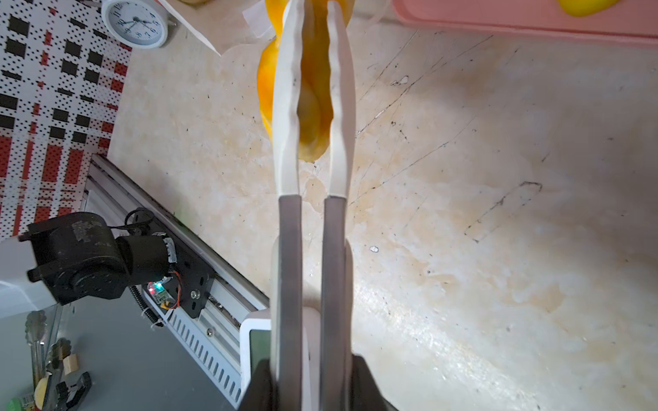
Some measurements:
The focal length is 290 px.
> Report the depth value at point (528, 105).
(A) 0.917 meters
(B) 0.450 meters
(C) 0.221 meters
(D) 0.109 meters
C
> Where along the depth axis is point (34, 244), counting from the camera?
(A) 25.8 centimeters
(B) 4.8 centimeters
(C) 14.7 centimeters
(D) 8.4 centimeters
A
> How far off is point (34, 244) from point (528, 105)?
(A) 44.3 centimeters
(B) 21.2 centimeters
A
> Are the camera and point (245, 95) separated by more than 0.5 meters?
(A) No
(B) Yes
A
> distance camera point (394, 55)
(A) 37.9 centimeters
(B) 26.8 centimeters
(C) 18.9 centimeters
B
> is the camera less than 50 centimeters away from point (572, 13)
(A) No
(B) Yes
B
